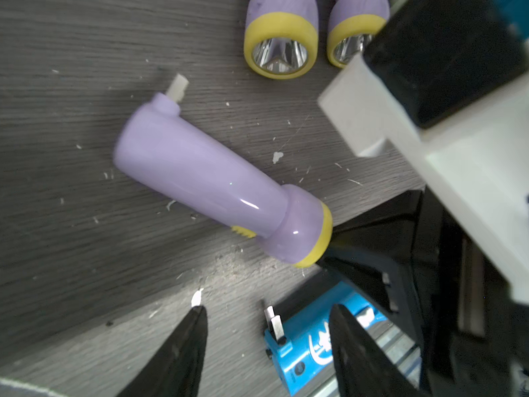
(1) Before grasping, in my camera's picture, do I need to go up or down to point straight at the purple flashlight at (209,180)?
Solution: up
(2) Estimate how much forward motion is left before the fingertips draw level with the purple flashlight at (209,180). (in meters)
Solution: 0.035 m
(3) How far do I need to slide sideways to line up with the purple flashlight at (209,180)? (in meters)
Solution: left 0.026 m
